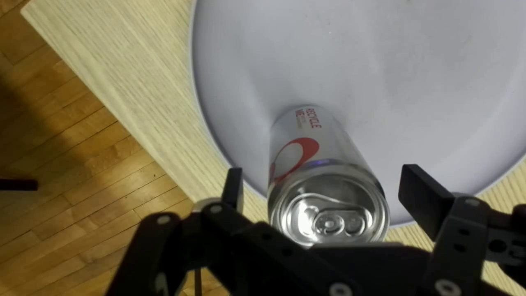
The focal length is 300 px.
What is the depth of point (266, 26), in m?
0.204
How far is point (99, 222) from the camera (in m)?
1.095
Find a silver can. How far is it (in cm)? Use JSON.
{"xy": [327, 204], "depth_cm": 13.5}
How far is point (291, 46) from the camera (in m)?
0.209
